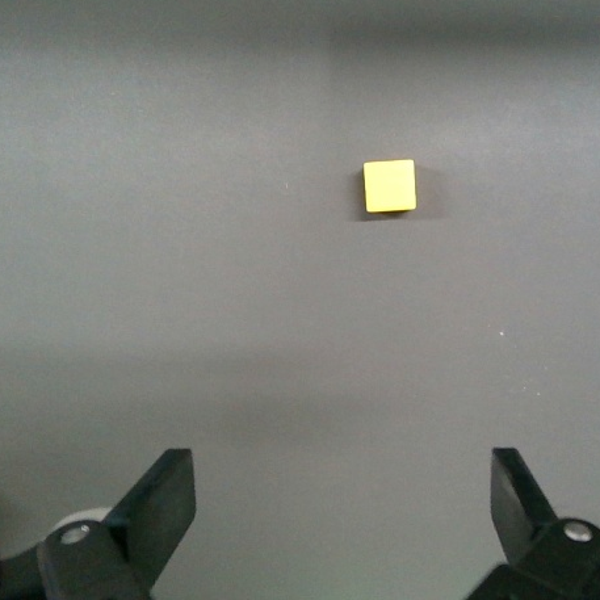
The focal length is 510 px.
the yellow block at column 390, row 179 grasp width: 4.9 centimetres
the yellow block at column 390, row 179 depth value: 51.2 centimetres
